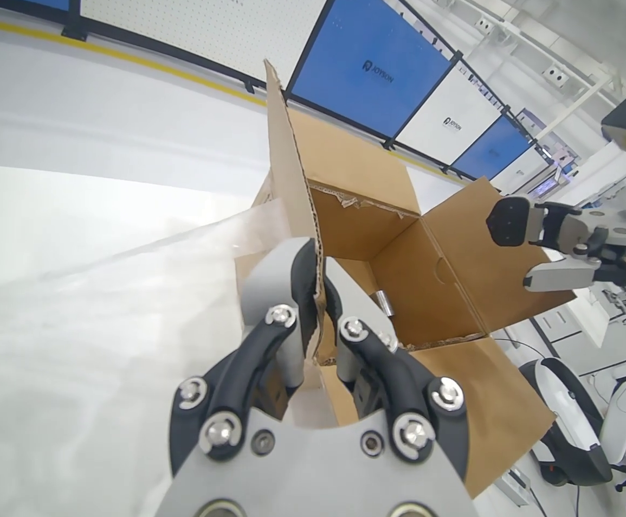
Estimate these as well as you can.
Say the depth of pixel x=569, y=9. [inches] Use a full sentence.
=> The z-distance from the camera to pixel x=569, y=9 is 151.7 in.
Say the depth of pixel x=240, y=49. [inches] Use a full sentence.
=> The z-distance from the camera to pixel x=240, y=49 is 75.2 in.
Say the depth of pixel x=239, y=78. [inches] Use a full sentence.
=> The z-distance from the camera to pixel x=239, y=78 is 81.5 in.
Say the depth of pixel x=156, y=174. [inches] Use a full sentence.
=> The z-distance from the camera to pixel x=156, y=174 is 48.8 in.
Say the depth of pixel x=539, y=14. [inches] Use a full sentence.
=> The z-distance from the camera to pixel x=539, y=14 is 163.8 in.
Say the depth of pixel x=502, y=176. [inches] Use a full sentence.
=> The z-distance from the camera to pixel x=502, y=176 is 174.3 in.
